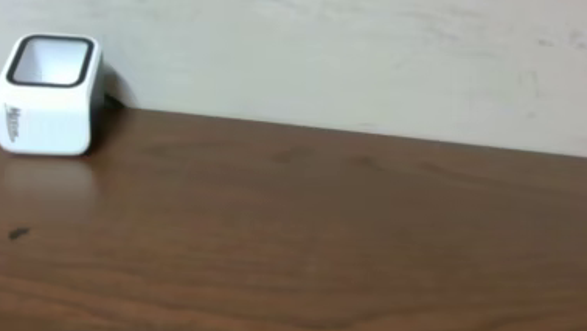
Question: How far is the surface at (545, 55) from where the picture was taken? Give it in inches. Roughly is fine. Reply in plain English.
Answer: The distance between the lens and the surface at (545, 55) is 23 in.

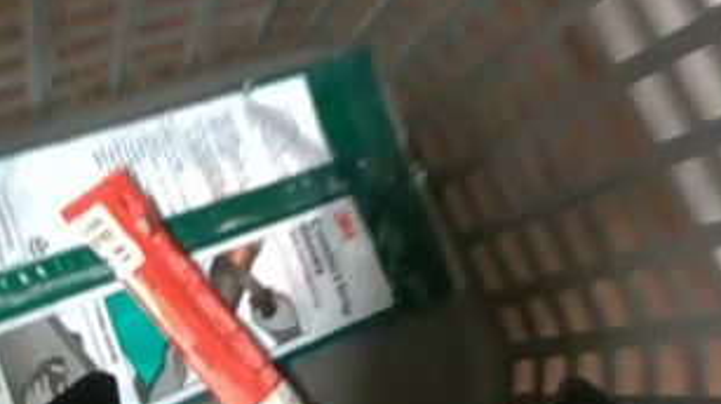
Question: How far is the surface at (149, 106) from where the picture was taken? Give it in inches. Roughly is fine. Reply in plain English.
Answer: The distance between the lens and the surface at (149, 106) is 15 in.

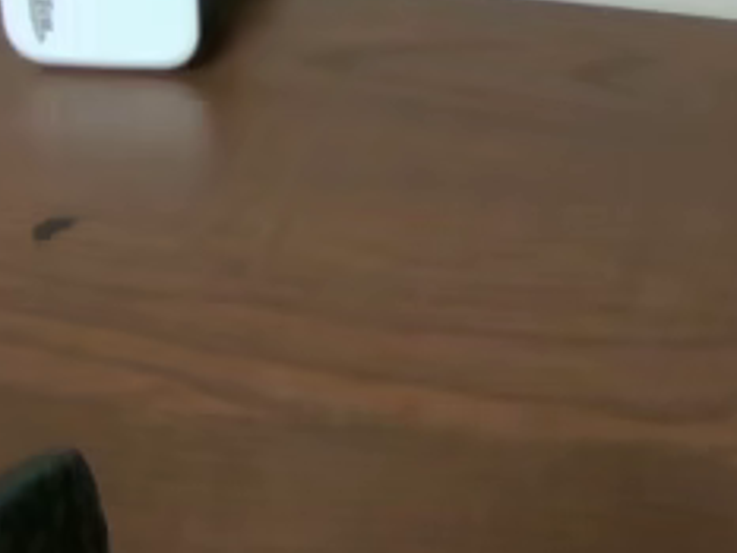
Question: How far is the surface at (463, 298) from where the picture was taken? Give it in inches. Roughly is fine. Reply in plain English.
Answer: The distance between the lens and the surface at (463, 298) is 15 in.

